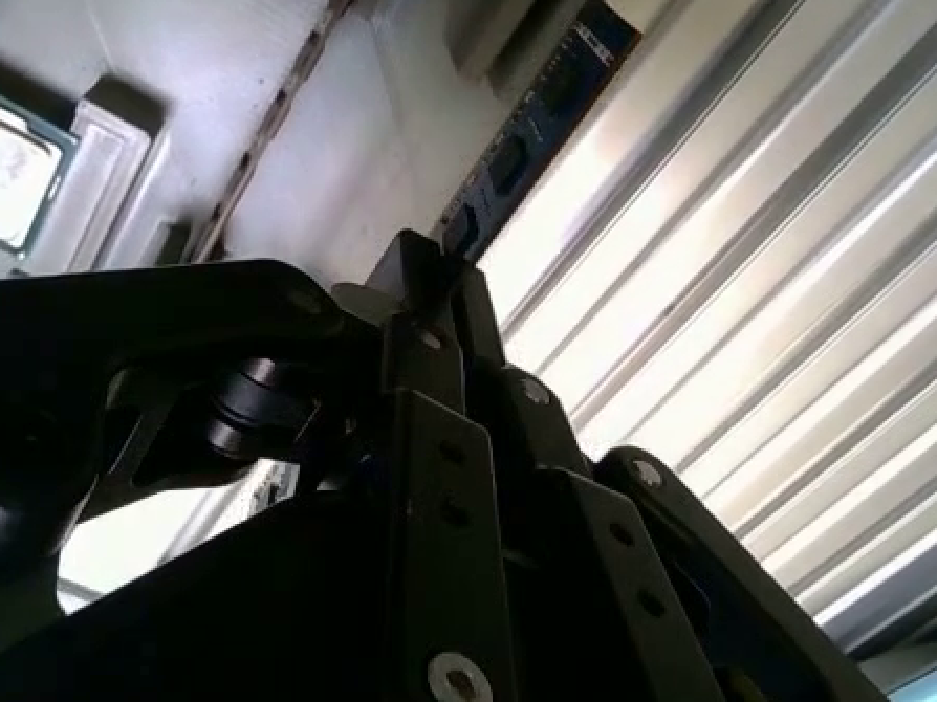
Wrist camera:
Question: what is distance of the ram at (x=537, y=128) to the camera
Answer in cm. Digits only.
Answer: 14

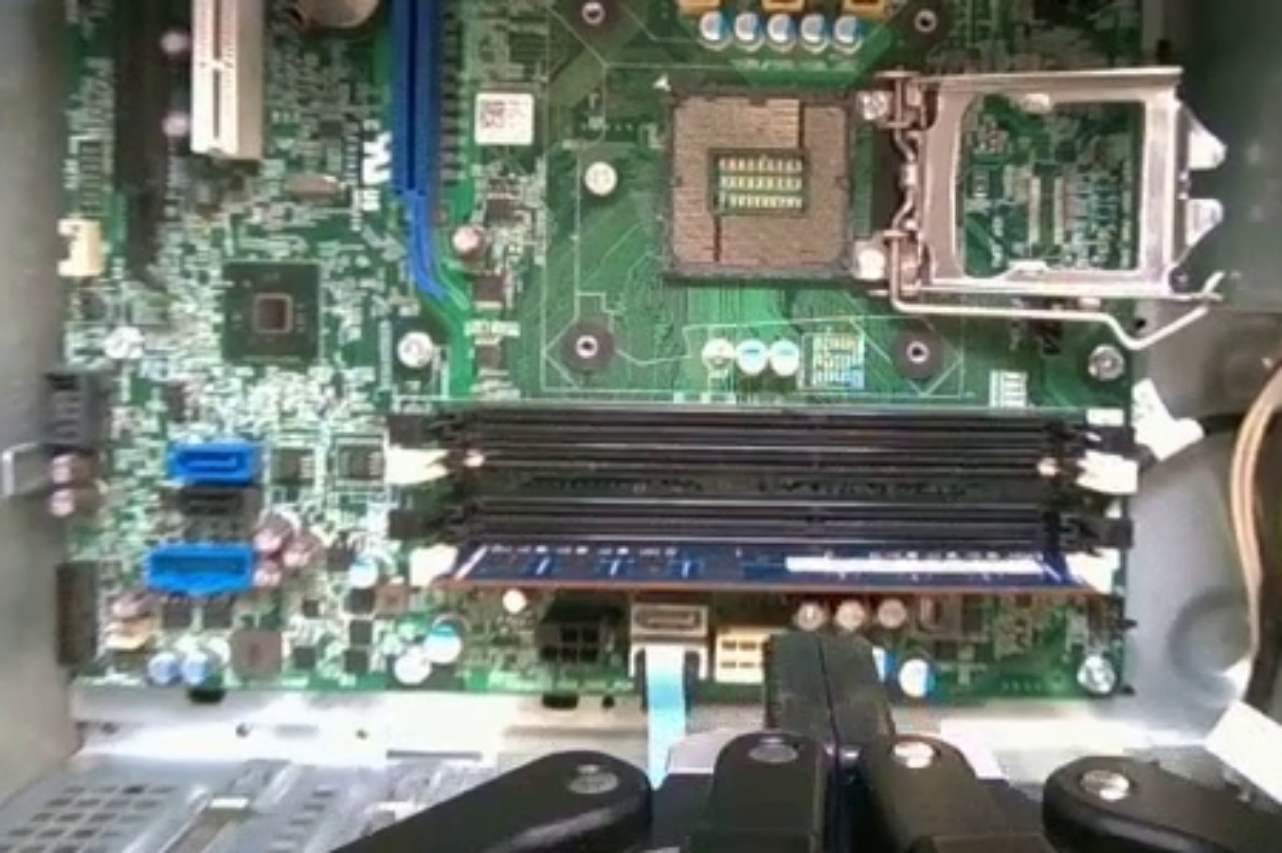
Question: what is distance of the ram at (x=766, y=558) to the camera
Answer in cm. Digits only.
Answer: 24

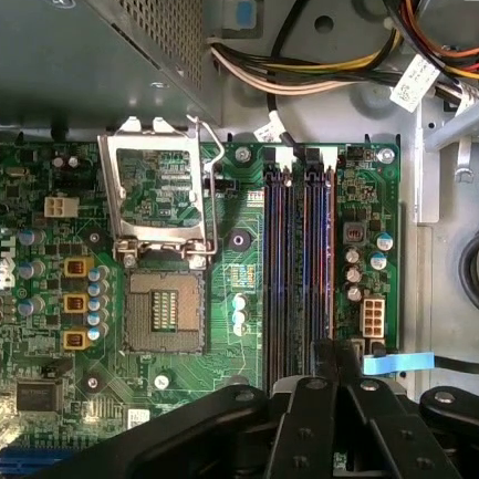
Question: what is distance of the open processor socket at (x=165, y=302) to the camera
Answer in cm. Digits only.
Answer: 22

